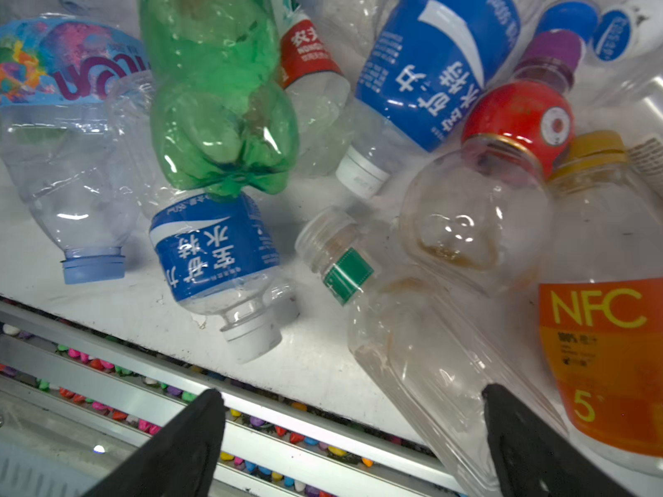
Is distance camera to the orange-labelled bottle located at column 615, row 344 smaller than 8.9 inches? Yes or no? Yes
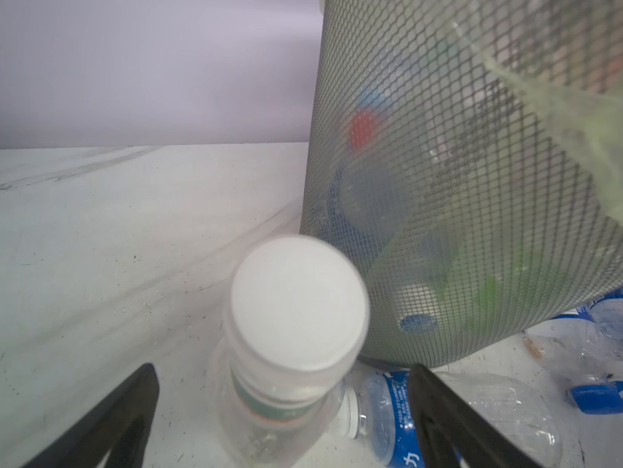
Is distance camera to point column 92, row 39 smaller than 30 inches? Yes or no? Yes
